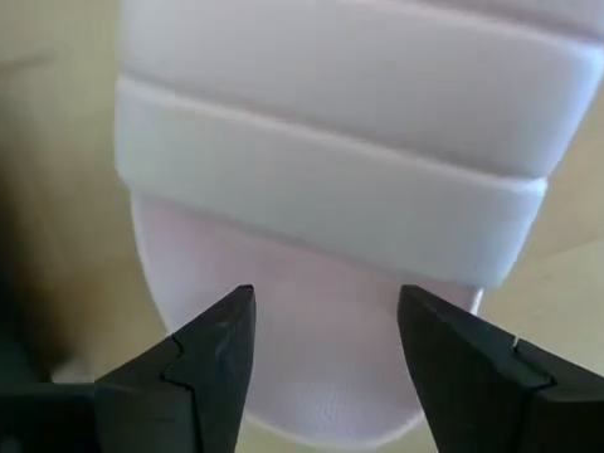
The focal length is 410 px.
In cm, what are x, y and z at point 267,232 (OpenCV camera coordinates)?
(-1.0, 0.2, 11.2)

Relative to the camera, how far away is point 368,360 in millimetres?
115

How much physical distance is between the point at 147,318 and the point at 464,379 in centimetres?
9.8

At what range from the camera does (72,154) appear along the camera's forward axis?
0.411ft

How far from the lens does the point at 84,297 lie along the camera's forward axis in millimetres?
127

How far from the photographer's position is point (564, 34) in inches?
3.71

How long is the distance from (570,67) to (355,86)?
0.048 meters

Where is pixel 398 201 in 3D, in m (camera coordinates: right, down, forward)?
(0.025, -0.006, 0.106)

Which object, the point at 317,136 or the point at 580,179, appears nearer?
the point at 317,136

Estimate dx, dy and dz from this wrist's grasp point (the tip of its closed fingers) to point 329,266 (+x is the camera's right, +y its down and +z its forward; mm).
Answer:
(3, -9, 2)

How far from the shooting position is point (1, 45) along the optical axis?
12.2 centimetres

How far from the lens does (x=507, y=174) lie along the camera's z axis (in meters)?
0.103

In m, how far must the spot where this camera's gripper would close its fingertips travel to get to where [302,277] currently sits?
0.008

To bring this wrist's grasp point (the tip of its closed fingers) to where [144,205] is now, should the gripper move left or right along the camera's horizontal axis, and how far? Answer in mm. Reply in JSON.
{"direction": "left", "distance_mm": 50}

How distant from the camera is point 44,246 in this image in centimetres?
12.7

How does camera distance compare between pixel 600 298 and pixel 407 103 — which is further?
pixel 600 298

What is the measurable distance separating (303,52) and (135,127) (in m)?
0.050

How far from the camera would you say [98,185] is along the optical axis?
12.6 centimetres

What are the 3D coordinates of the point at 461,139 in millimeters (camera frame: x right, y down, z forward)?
(38, -21, 101)

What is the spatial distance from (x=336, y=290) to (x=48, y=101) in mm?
107

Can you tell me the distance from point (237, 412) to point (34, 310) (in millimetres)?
85

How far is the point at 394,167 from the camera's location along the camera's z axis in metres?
0.104

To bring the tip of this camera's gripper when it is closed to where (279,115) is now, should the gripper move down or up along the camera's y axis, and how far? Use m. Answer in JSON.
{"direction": "up", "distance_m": 0.048}

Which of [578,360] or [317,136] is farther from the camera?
[578,360]

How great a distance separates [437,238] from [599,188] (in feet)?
0.190
